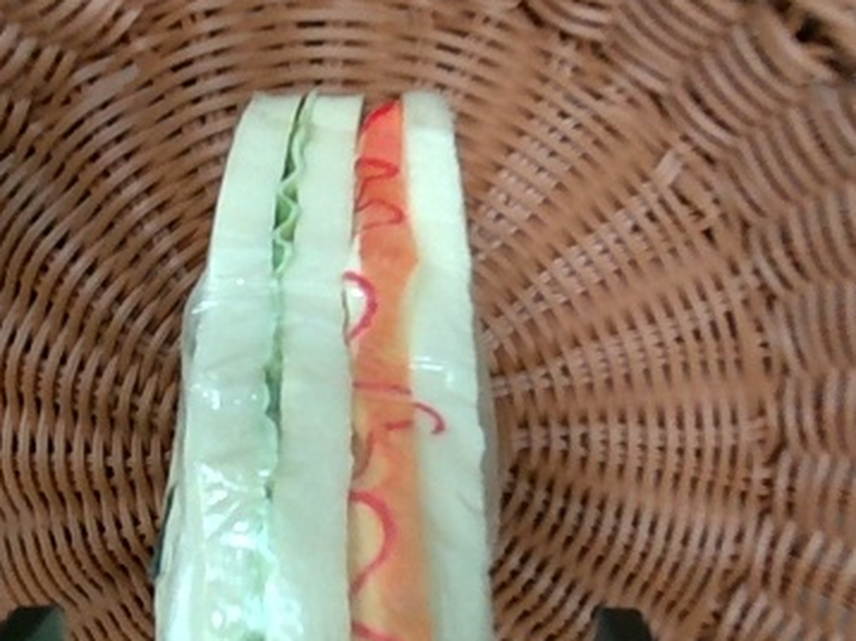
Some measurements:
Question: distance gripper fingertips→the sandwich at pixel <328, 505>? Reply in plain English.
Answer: The Euclidean distance from the gripper fingertips to the sandwich at pixel <328, 505> is 3.3 centimetres.

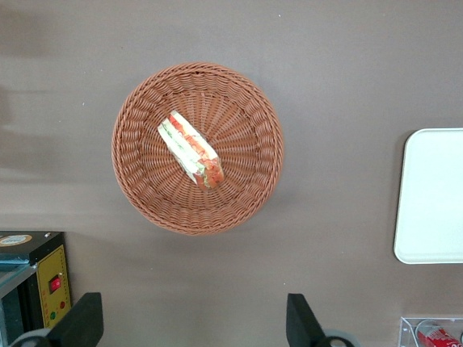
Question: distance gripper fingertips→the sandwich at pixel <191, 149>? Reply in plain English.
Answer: The Euclidean distance from the gripper fingertips to the sandwich at pixel <191, 149> is 34.6 centimetres.

